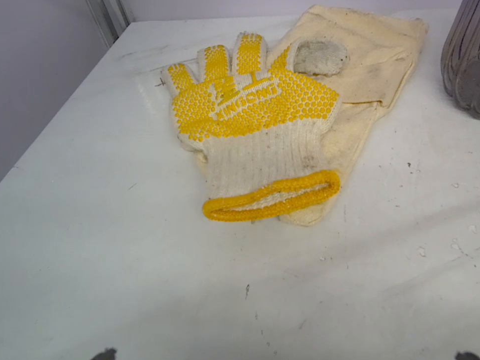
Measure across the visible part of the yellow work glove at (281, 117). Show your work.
Physical size ≈ 10.1 cm
Endpoints: (189, 148), (337, 100)
Size in pixels = √((337 − 189)² + (148 − 100)²) = 156 px
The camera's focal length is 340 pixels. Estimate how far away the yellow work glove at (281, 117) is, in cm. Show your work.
Depth = focal length × physical size ÷ size in pixels = 340 × 10.1 ÷ 156 = 22.0 cm
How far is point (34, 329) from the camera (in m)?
0.175
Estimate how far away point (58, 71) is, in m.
0.342
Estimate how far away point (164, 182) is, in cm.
23.4
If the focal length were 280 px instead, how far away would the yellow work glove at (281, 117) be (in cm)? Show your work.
Depth = focal length × physical size ÷ size in pixels = 280 × 10.1 ÷ 156 = 18.1 cm
